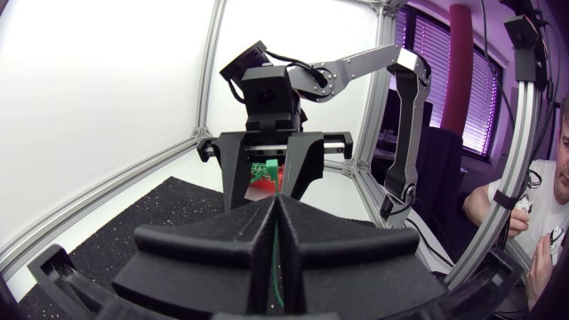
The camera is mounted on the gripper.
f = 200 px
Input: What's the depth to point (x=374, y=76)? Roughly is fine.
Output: ~71cm
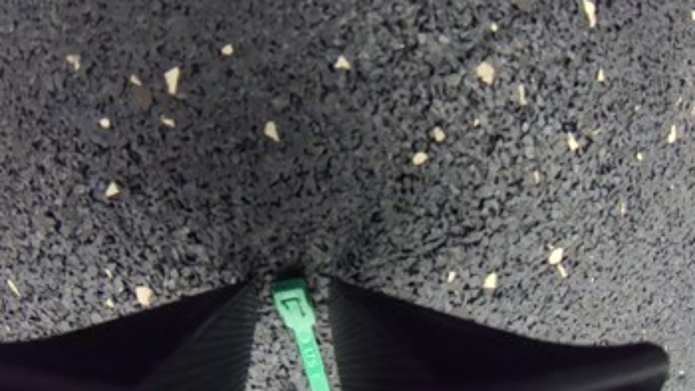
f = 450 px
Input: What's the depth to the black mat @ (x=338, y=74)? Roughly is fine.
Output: ~10cm
